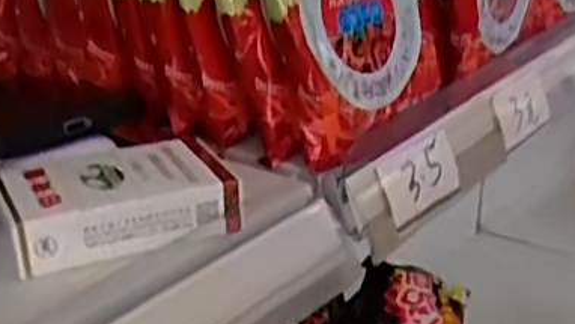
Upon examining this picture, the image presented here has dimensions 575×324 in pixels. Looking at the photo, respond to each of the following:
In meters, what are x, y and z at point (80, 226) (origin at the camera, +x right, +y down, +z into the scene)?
(-0.076, 0.024, 0.362)

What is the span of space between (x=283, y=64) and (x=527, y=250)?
3.065 ft

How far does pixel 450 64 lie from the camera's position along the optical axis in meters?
0.52

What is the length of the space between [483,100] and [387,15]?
8.1 cm

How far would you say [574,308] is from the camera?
1.37 m

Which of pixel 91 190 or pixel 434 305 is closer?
pixel 91 190

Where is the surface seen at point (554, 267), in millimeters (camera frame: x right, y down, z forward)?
(370, 146, 1313)

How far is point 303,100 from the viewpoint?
1.454 ft

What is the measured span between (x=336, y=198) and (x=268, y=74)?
0.07 meters

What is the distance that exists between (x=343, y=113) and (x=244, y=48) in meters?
0.06

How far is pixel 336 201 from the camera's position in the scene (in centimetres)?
45.0

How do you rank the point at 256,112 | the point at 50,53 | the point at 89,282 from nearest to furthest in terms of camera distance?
the point at 89,282, the point at 256,112, the point at 50,53

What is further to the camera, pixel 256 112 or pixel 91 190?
pixel 256 112

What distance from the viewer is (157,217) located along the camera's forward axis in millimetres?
374

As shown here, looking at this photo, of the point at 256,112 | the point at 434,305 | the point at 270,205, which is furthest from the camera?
the point at 434,305

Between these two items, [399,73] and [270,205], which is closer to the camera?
[270,205]

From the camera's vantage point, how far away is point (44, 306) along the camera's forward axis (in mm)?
365

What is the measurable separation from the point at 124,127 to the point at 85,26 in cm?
5.5

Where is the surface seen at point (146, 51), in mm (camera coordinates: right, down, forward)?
(-69, -55, 483)

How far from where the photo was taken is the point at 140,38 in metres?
0.48

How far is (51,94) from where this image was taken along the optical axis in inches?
20.92

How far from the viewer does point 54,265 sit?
1.190 feet
